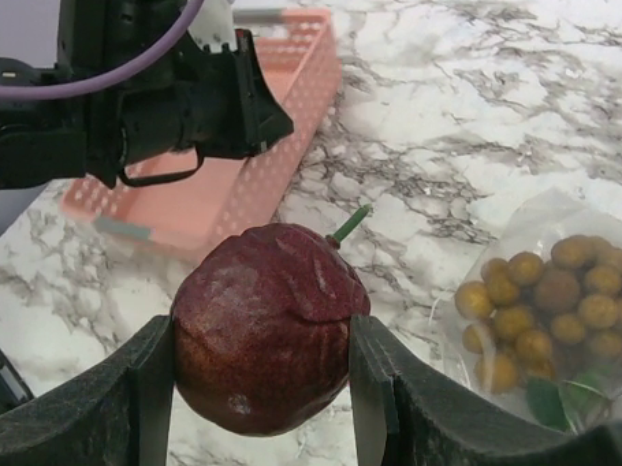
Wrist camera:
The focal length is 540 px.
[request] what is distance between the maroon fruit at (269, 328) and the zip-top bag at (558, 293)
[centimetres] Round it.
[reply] 28 cm
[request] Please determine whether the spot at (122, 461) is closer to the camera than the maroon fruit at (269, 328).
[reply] yes
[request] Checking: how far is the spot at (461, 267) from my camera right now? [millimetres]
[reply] 462 mm
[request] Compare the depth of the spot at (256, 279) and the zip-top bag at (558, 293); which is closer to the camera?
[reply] the spot at (256, 279)
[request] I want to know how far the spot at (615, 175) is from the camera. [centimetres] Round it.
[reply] 46 cm
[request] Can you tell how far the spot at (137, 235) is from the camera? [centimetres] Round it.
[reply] 53 cm
